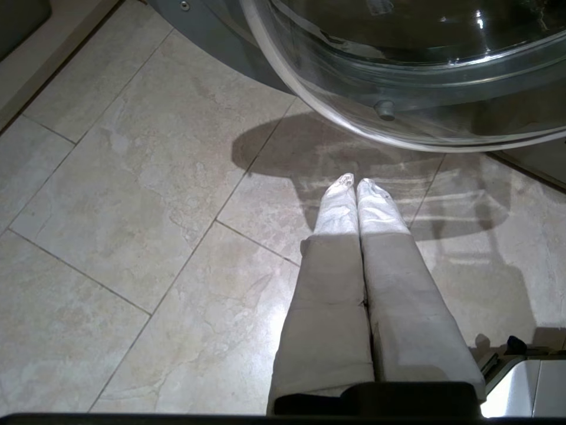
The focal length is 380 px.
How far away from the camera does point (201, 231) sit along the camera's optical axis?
76.3 cm

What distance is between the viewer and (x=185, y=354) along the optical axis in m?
0.69

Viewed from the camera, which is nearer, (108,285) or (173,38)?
(108,285)

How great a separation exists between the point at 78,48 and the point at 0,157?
297 millimetres

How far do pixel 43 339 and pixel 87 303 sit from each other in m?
0.09

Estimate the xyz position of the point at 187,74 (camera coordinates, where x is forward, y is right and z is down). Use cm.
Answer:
(88.6, -21.1, -31.0)

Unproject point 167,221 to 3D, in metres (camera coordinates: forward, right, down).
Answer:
(0.775, -0.223, 0.017)

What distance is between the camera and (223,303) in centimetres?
71.4

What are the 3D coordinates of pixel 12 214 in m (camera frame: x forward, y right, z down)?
(0.805, -0.529, 0.005)

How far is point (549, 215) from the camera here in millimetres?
716

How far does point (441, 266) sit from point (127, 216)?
61.8cm

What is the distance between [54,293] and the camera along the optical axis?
746 millimetres

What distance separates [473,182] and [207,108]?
585 mm

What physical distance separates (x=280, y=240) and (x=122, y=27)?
25.31 inches

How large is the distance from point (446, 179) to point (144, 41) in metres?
0.75

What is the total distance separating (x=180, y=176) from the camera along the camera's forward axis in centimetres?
80.4

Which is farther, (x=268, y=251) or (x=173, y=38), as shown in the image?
(x=173, y=38)

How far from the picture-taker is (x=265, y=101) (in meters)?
0.85

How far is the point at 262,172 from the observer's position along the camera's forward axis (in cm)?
79.4

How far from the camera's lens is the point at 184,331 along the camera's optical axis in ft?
2.31
